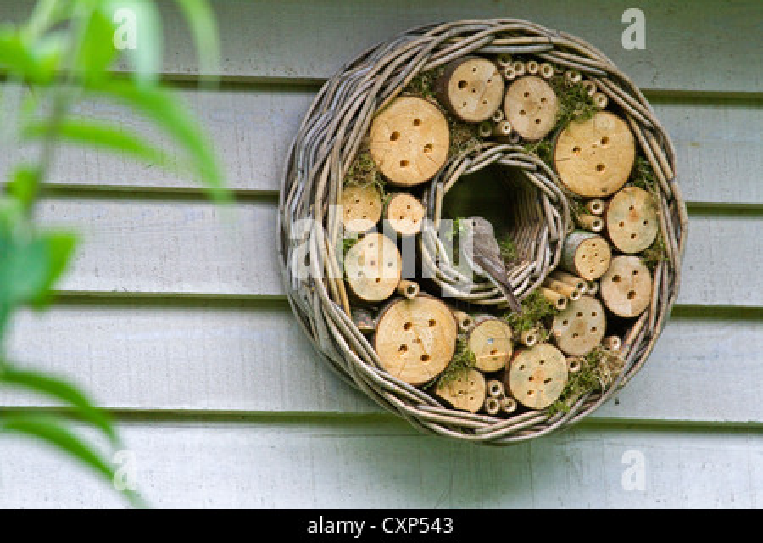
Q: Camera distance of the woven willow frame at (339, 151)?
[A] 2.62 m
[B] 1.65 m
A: B
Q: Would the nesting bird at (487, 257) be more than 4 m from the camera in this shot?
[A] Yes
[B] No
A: B
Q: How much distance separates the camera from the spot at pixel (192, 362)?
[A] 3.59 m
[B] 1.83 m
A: B
